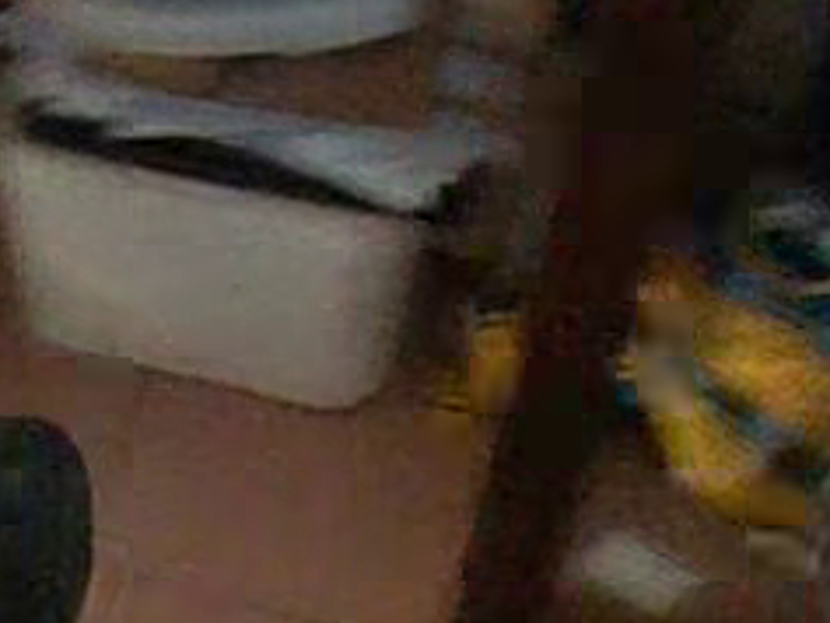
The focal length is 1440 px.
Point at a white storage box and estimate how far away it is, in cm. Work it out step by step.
Location: (260, 292)
Edges: (0, 212), (400, 331)
Size in the image = √((400 − 0)² + (331 − 212)²) = 417 px
Actual size ≈ 28.3 cm
Depth = focal length × actual size / size in the image = 1440 × 28.3 / 417 = 97.7 cm
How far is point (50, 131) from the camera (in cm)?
91.3
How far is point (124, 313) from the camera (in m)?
1.007
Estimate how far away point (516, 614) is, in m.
0.881
